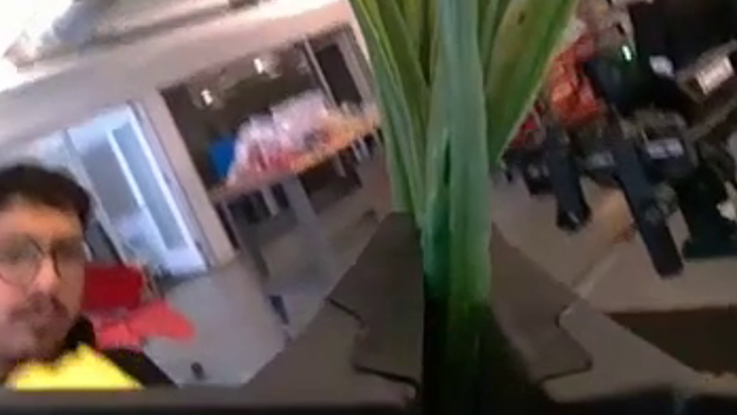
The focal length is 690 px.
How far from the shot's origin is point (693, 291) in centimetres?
82.5

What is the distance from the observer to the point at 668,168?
28.67 inches

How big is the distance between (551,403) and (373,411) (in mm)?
28

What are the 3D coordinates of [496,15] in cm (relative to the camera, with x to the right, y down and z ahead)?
(1.7, -2.6, 9.2)

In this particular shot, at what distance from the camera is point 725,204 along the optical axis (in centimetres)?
85.6

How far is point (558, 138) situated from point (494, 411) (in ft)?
2.460

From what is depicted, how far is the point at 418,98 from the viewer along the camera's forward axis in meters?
0.100

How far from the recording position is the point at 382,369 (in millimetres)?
62

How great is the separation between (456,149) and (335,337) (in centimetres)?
3.0

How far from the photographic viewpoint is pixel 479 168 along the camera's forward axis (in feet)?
0.282

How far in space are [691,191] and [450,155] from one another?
0.864 meters

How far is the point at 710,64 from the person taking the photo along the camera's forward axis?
949 millimetres

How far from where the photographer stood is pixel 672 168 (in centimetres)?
72.7

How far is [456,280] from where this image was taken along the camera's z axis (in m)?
0.085

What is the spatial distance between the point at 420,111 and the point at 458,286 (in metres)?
0.028

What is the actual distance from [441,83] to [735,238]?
88.2 centimetres

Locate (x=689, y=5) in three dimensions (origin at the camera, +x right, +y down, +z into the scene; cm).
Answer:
(94.3, -59.5, 196.7)

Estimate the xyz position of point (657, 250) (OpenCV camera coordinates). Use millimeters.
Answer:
(339, 49, 814)
